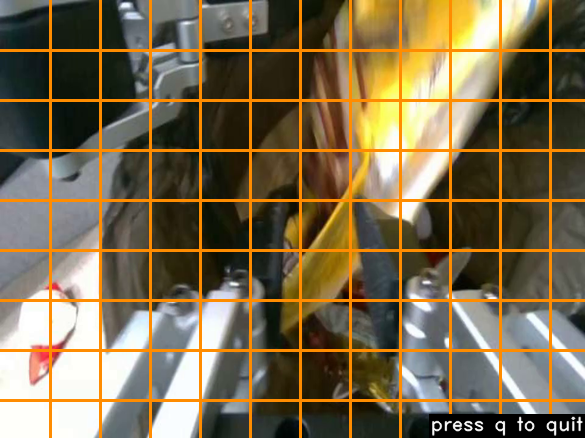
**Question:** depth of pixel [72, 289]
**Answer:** about 72.6 cm

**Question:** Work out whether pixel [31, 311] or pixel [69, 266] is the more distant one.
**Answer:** pixel [69, 266]

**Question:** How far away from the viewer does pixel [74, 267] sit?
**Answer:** about 75.7 cm

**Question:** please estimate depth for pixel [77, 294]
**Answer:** about 70.7 cm

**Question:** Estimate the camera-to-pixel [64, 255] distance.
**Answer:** about 79.6 cm

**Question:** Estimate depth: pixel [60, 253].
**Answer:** about 80.8 cm

